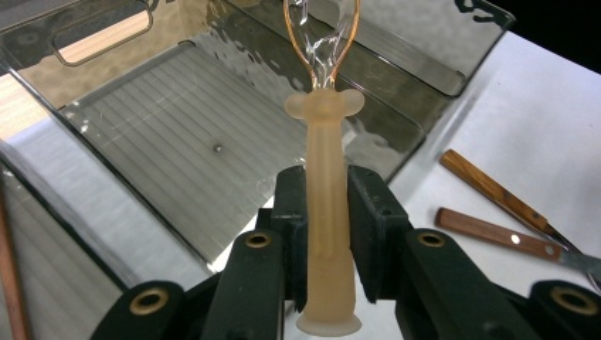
> Estimate the distance between the camera and the pale spoon seen at (326, 234). Measure in centimeters.
~8.2 centimetres
> Is it the case that the surface at (374, 60) is closer to the camera than the surface at (445, 126)?
yes
> the surface at (462, 312) further than 9 centimetres from cam
no
> Is the camera more than 90 centimetres away from the surface at (577, 82)?
no
> Is distance camera to the surface at (295, 248) smaller than 3.8 centimetres?
no
